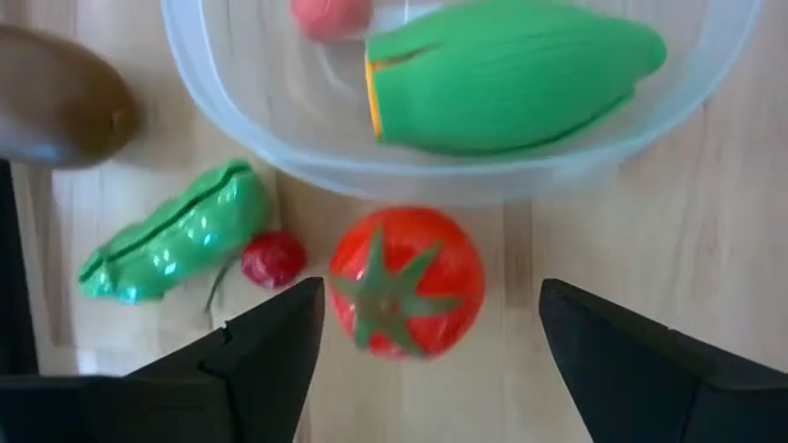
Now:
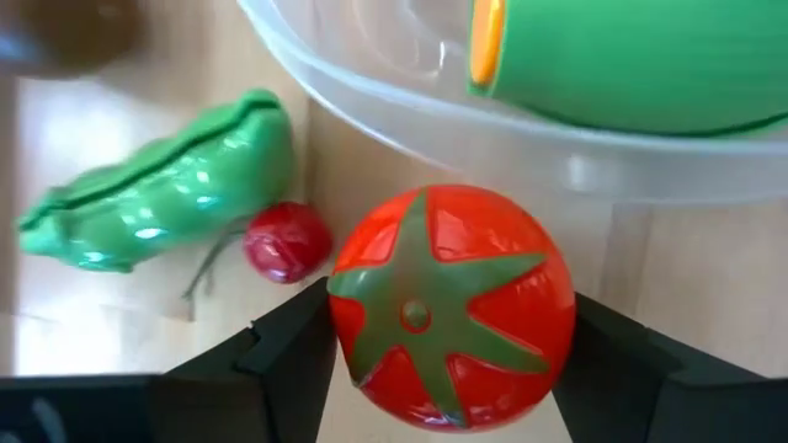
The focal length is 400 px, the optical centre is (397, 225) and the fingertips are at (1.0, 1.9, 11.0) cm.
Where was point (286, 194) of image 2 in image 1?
[266, 225]
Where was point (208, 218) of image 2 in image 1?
[212, 251]
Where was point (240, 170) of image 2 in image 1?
[230, 215]
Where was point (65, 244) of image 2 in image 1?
[114, 286]
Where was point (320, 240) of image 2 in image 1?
[296, 253]
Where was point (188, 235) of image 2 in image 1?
[200, 266]
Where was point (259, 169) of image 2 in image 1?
[243, 212]
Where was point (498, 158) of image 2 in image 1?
[410, 188]
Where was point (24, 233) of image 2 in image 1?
[82, 283]
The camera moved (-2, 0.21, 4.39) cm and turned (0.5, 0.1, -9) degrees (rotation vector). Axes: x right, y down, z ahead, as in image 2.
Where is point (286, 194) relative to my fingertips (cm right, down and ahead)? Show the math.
Match in image 1: (266, 225)
Lens distortion: small
Corrected for the turn = (266, 225) rotated by (-0.5, -0.1, 9) degrees = (267, 208)
Disparity in x = 267 - 286 = -19 px
Pixels from centre = 267 - 397 = -130 px
Depth = (focal length * move right - pixels from centre * move ahead) / disparity = (400 * (-2) - (-130) * 4.39) / (-19) = (-800 - (-570.7)) / (-19) = -229.3 / (-19) = 12.1 cm
Right of the camera = (x - centre x) * depth / focal length = (286 - 397) * 12.1 / 400 = -3.4 cm
Down from the camera = (y - centre y) * depth / focal length = (194 - 225) * 12.1 / 400 = -0.9 cm
From the fingertips = (right, down, depth) - fingertips = (-3.4, -0.9, 12.1) - (1.0, 1.9, 11.0) = (-4.4, -2.8, 1.1) cm
Between the fingers? no
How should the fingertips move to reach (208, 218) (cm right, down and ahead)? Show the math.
Match in image 1: (212, 251)
Lens distortion: small
Corrected for the turn = (212, 251) rotated by (-0.5, -0.1, 9) degrees = (209, 225)
Disparity in y = 225 - 218 = 7 px, too small to triangulate
Depth by eye ≈ 11.3 cm
Right of the camera = (x - centre x) * depth / focal length = (208 - 397) * 11.3 / 400 = -5.3 cm
Down from the camera = (y - centre y) * depth / focal length = (218 - 225) * 11.3 / 400 = -0.2 cm
From the fingertips = (right, down, depth) - fingertips = (-5.3, -0.2, 11.3) - (1.0, 1.9, 11.0) = (-6.3, -2.1, 0.3) cm
Between the fingers? no
